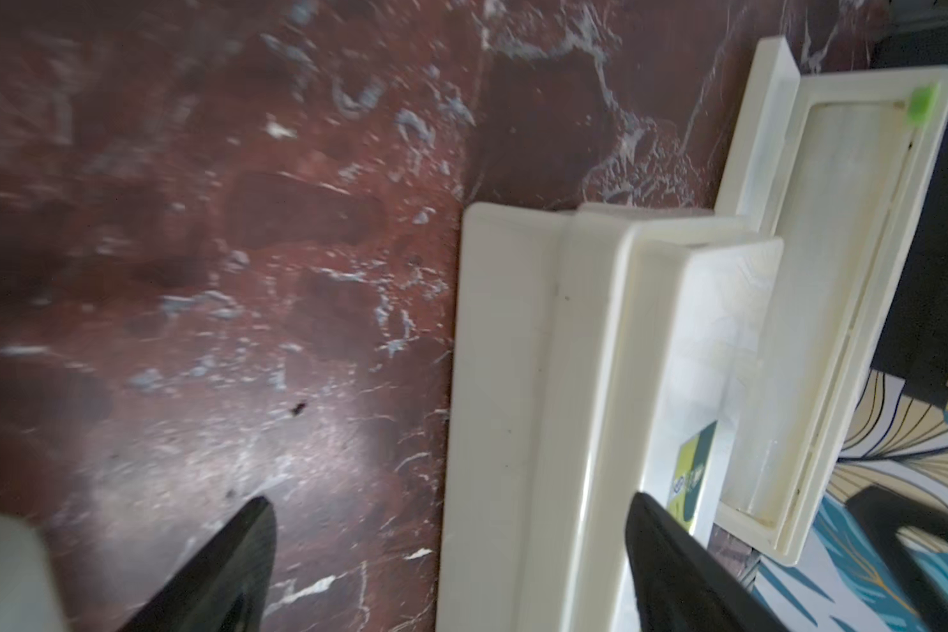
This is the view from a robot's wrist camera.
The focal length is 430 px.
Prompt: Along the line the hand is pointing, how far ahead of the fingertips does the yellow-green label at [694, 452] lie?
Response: Around 0.044 metres.

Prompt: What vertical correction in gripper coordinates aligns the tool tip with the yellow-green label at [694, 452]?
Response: 0.032 metres down.

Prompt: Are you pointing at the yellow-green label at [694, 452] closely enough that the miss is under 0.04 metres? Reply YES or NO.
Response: NO.

